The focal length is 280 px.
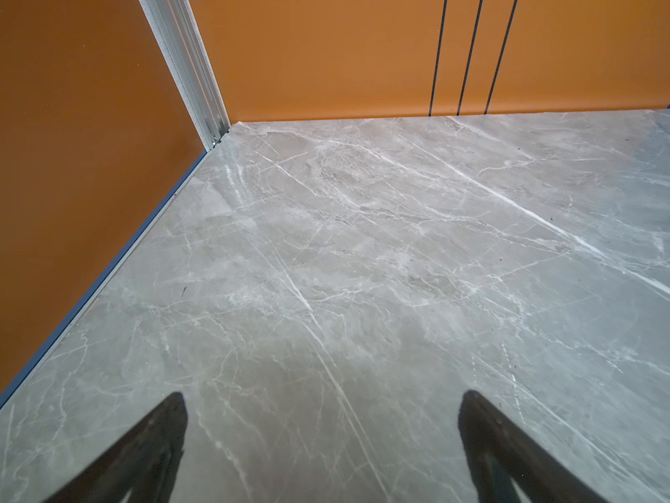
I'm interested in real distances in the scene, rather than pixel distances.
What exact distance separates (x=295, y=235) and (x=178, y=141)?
261 millimetres

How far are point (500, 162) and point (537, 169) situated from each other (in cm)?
3.4

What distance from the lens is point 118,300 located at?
233 millimetres

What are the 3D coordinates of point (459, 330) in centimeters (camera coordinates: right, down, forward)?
(8.2, 4.8, 18.7)

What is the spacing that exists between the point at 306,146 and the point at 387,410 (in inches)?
11.93

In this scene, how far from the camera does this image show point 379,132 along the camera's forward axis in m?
0.37

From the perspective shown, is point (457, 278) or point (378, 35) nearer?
point (457, 278)

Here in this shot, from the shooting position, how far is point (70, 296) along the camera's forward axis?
0.26 metres

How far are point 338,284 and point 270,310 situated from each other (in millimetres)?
55

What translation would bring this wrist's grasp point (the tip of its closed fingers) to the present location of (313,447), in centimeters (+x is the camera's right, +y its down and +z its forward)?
(-1.0, 5.0, 5.7)

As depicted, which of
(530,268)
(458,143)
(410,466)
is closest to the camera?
(410,466)

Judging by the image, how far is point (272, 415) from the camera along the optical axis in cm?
16.5

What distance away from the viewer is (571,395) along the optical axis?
0.16 metres

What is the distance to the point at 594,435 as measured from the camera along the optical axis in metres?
0.15

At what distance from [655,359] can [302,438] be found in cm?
20.5

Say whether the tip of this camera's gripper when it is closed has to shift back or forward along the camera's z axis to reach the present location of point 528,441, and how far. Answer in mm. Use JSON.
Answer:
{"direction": "back", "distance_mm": 22}

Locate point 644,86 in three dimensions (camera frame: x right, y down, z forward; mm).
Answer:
(367, -183, 338)

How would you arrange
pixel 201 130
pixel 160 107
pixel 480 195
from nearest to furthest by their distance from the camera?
pixel 480 195 → pixel 160 107 → pixel 201 130

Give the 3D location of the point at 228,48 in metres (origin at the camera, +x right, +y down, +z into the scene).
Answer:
(-0.151, -0.269, 0.391)

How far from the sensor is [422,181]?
0.961 ft

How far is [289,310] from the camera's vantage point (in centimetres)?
20.9

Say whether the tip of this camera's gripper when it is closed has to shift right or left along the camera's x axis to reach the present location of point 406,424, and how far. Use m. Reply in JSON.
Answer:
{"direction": "right", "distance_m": 0.041}

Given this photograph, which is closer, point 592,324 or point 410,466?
point 410,466

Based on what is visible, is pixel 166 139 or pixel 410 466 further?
pixel 166 139

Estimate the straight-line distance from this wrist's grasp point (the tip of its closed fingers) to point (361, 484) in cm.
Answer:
7.6

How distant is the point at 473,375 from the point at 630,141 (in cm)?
31.9

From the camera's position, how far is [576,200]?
253 mm
